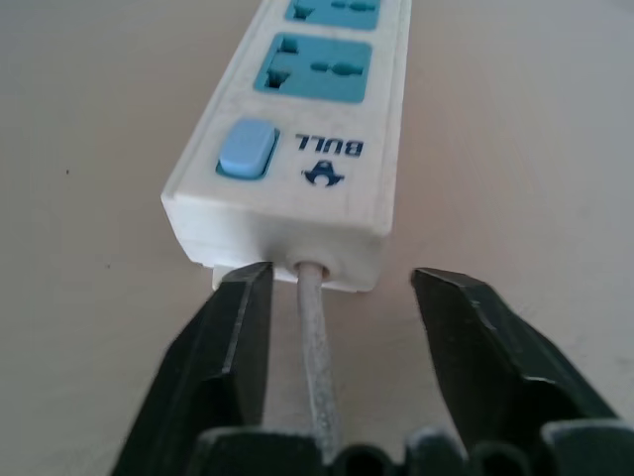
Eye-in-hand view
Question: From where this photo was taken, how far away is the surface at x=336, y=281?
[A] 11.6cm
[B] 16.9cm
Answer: A

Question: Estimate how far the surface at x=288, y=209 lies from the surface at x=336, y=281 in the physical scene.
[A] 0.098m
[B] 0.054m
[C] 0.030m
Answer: C

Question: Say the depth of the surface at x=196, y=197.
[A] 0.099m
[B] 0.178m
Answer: A

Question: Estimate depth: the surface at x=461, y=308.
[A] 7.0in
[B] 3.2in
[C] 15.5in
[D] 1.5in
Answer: B

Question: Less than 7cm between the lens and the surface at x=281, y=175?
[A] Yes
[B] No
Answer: B

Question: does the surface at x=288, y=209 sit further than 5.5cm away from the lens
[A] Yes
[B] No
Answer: A

